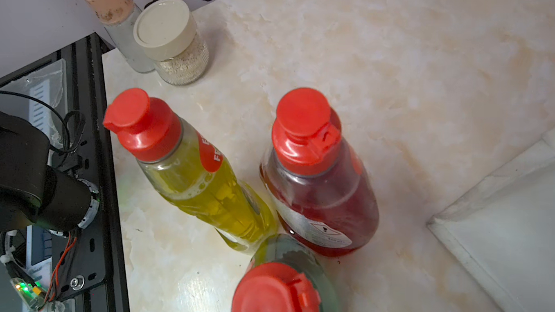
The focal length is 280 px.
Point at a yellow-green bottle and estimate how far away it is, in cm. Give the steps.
Location: (188, 171)
Endpoints: (165, 198), (213, 145)
Size in the image = sqrt((213 - 165)^2 + (198 - 145)^2) = 72 px
Real size: about 4.1 cm
Distance = focal length * real size / size in the image = 280 * 4.1 / 72 = 15.9 cm
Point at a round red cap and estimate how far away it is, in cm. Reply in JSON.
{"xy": [305, 130], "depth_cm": 10.1}
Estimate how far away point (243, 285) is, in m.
0.09
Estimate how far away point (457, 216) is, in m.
0.24
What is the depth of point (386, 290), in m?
0.26
